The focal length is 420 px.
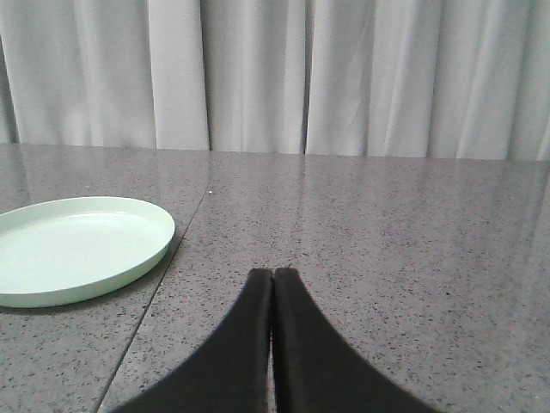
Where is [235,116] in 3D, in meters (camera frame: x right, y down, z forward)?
(-0.065, -0.129, 0.725)

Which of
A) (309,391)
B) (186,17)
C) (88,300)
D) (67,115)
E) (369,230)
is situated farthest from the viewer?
(67,115)

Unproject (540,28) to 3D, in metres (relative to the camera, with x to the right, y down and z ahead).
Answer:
(0.413, -0.252, 0.657)

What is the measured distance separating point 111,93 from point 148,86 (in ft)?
0.204

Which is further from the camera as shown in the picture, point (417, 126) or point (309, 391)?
point (417, 126)

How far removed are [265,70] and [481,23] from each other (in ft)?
1.114

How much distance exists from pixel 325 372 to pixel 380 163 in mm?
632

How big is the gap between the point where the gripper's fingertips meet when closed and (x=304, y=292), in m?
0.023

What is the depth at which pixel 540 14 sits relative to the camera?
65.1 centimetres

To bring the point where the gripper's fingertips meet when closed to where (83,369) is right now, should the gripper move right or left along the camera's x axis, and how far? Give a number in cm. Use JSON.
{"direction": "left", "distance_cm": 11.4}

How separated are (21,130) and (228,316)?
2.671ft

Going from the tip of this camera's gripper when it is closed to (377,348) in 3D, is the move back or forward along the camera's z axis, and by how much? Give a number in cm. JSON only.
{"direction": "forward", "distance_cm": 15.5}

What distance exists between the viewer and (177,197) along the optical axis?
53.2 cm

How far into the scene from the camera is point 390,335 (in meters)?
0.288

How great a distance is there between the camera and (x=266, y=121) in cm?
71.9

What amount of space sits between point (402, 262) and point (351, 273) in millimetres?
53

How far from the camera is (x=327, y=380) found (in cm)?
6.6

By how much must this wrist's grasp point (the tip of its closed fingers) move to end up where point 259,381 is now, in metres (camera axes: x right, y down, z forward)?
(-0.002, -0.001, -0.055)

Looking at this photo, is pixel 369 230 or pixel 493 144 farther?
pixel 493 144

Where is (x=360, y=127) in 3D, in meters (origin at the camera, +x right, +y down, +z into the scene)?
(0.147, -0.109, 0.721)

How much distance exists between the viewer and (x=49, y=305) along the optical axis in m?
0.311

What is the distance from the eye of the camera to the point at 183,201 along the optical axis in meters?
0.516

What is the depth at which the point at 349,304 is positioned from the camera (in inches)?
12.50

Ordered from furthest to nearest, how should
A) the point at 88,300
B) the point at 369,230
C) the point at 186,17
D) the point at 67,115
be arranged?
the point at 67,115, the point at 186,17, the point at 369,230, the point at 88,300

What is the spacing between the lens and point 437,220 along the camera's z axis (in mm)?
470

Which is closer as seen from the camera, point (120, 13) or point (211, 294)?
point (211, 294)

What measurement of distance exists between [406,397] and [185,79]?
0.687 meters
